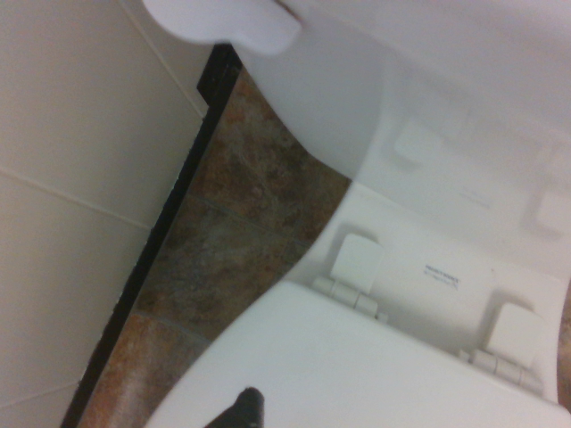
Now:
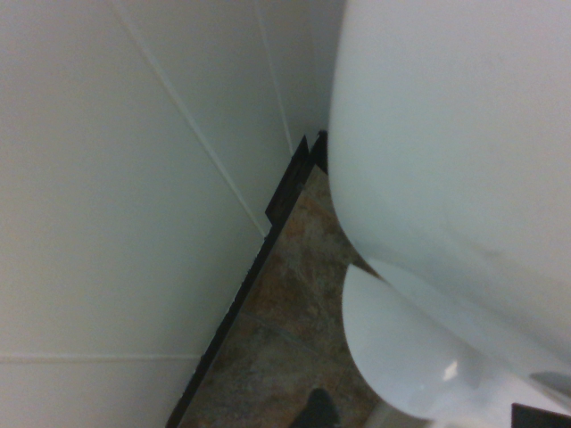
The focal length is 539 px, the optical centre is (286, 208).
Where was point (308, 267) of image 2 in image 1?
[250, 151]
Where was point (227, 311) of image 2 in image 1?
[173, 188]
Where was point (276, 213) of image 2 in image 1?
[210, 93]
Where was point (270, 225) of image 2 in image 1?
[207, 105]
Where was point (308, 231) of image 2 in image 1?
[248, 117]
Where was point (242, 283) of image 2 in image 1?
[184, 161]
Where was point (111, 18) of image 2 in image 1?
out of view
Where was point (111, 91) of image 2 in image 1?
out of view
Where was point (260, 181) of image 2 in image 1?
[184, 50]
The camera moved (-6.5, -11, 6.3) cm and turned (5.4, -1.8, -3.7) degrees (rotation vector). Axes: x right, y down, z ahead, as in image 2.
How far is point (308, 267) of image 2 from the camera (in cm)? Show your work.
Same point in image 1: (250, 151)
Lens distortion: small
With the camera's turn undone = (250, 151) rotated by (-5.4, 1.8, 3.7) degrees = (269, 200)
Shift in y = 200 - 267 = -67 px
Pixels from centre = 200 - 208 = -8 px
Depth = (focal length · move down - pixels from centre · move ahead) / shift = (539 · (-11) - (-8) · 6.3) / (-67) = (-5929 - (-50.4)) / (-67) = -5878.6 / (-67) = 87.7 cm
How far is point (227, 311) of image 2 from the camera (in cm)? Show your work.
Same point in image 1: (173, 188)
Lens distortion: small
With the camera's turn undone = (173, 188) rotated by (-5.4, 1.8, 3.7) degrees = (190, 232)
Shift in y = 232 - 311 = -79 px
Pixels from centre = 232 - 208 = 24 px
Depth = (focal length · move down - pixels from centre · move ahead) / shift = (539 · (-11) - 24 · 6.3) / (-79) = (-5929 - 151.2) / (-79) = -6080.2 / (-79) = 77.0 cm
